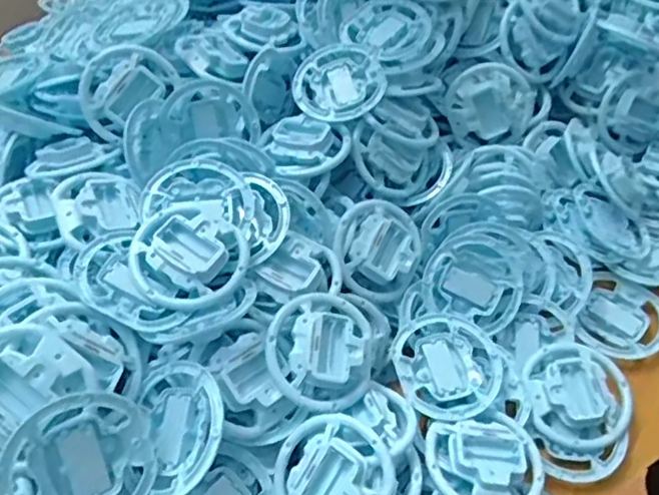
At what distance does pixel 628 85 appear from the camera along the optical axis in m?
0.724

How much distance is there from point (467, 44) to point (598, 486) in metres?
0.518

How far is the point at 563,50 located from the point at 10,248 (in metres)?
0.646

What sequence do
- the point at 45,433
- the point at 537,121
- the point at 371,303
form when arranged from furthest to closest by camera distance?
the point at 537,121 → the point at 371,303 → the point at 45,433

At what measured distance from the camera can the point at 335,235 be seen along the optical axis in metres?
0.596

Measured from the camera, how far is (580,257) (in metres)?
0.630

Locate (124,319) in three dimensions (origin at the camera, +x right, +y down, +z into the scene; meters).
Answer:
(-0.169, 0.059, 0.491)

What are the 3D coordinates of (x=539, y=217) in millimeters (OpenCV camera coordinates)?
(238, -33, 673)

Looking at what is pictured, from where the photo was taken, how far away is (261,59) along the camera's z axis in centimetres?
65.7

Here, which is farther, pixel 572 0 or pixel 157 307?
pixel 572 0

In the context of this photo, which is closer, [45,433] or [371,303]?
[45,433]

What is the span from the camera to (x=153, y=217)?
54.5 cm

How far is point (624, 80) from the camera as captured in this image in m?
0.717

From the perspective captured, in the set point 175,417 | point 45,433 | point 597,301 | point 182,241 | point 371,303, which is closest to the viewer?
point 45,433

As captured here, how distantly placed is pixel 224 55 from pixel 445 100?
26.8 centimetres

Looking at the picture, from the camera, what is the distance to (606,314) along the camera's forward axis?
64.8 cm

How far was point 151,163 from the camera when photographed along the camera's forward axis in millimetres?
603

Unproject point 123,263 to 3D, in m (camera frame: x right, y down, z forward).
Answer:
(-0.182, 0.014, 0.527)

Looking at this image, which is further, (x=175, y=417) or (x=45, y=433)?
(x=175, y=417)

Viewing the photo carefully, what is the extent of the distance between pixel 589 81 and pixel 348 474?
547mm

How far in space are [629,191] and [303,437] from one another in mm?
453

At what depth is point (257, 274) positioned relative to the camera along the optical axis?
553mm

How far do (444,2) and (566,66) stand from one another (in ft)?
0.588
